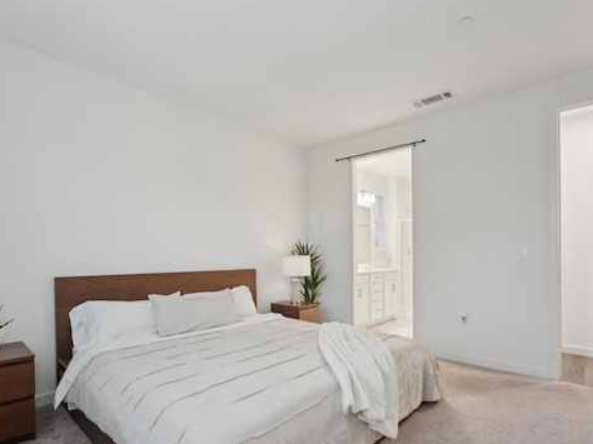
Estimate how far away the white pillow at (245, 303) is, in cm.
378.5
